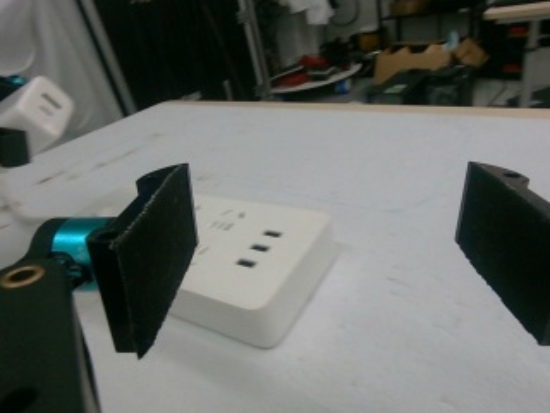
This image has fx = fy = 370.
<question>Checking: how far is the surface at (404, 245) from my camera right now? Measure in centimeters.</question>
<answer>23.9 cm</answer>
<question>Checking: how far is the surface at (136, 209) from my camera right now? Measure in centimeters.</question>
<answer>8.5 cm</answer>
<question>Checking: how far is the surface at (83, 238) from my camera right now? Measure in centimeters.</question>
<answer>8.3 cm</answer>
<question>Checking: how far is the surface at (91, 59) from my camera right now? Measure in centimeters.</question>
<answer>161.3 cm</answer>
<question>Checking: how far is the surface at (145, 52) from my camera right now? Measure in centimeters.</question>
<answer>160.2 cm</answer>
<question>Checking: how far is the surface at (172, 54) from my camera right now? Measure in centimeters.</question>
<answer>165.3 cm</answer>
